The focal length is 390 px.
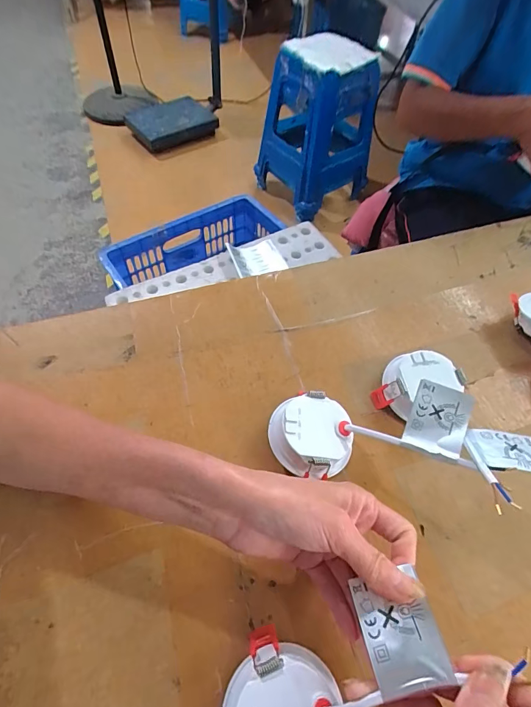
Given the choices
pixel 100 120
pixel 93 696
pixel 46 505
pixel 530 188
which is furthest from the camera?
pixel 100 120

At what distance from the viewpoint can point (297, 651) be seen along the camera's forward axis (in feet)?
0.80

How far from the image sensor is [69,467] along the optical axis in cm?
25.2

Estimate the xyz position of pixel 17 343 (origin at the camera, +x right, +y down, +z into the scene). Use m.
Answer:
(-0.242, -0.009, 0.376)

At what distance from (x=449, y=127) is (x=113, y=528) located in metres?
0.80

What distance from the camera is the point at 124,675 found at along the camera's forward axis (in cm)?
24.3

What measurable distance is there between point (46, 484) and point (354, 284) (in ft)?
1.15

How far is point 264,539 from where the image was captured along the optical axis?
236 mm

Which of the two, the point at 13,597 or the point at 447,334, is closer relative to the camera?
the point at 13,597

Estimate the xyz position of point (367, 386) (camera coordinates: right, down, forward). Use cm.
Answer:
(9.8, 3.2, 37.1)

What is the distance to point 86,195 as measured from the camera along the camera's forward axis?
1886mm

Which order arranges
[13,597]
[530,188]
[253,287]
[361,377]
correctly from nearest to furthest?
[13,597] < [361,377] < [253,287] < [530,188]

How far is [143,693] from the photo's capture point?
23.9 centimetres

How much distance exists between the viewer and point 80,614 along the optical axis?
26.0 cm

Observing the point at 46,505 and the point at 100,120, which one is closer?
the point at 46,505

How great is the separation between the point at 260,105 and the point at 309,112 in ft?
3.49

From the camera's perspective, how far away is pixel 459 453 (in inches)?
10.87

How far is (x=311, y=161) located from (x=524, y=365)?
152.2cm

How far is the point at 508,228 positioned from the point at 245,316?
0.38 meters

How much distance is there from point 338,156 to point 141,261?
1043 mm

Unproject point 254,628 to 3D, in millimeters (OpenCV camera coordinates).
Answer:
(-8, 186, 262)

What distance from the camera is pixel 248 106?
2.34 m

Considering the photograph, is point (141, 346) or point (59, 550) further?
point (141, 346)
